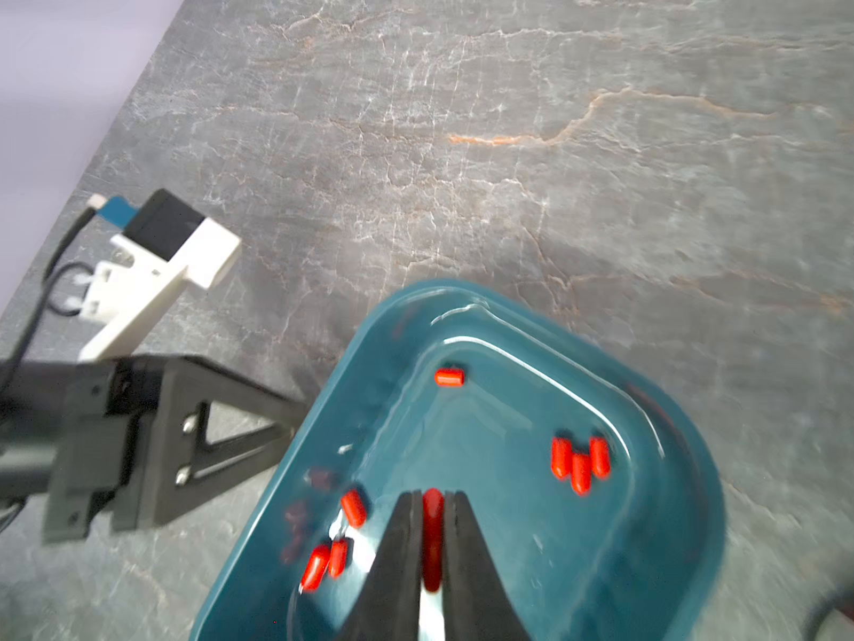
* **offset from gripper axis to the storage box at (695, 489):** 0.099 meters to the right and 0.027 meters down
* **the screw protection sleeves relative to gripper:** 0.001 meters to the right, 0.009 meters up and 0.006 meters back
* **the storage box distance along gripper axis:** 0.031 meters
